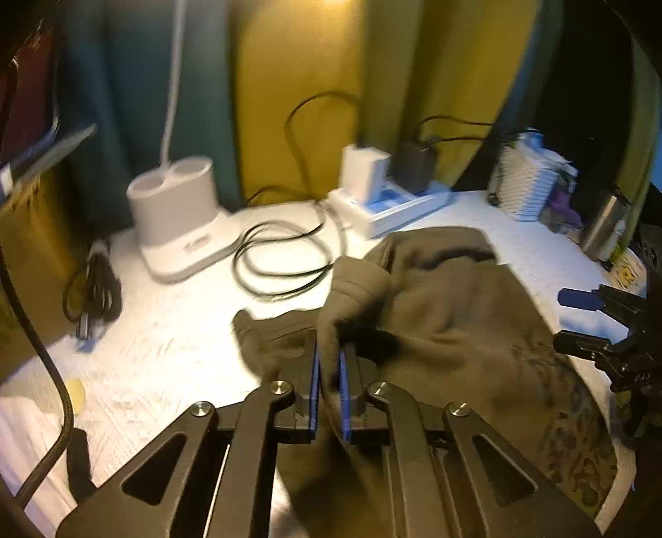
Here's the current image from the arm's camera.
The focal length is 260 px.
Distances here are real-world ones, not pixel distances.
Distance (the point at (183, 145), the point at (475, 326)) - 0.308 m
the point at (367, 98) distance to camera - 0.230 m
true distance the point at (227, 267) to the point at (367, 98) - 0.233 m
